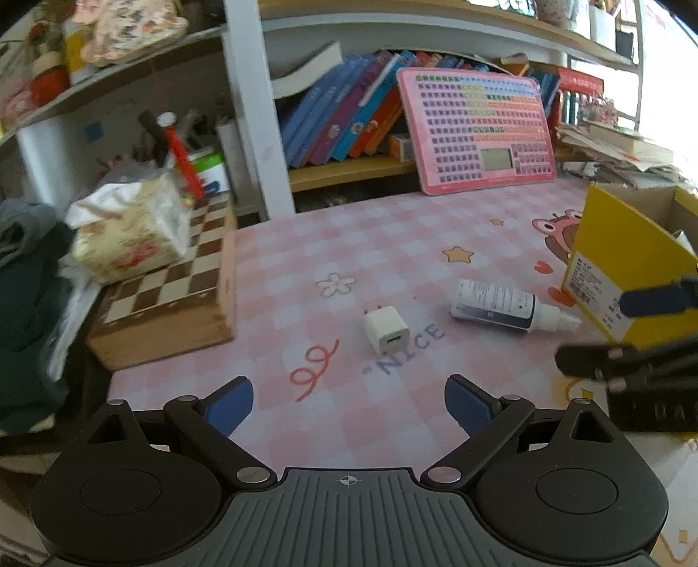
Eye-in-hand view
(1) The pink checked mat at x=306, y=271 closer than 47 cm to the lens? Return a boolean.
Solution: True
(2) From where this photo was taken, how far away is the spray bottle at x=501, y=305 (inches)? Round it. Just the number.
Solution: 10
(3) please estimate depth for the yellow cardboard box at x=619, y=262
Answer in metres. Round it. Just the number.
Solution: 0.21
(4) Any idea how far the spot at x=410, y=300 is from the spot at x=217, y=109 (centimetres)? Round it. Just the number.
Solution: 56
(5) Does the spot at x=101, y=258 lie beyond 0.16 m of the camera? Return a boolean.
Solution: True
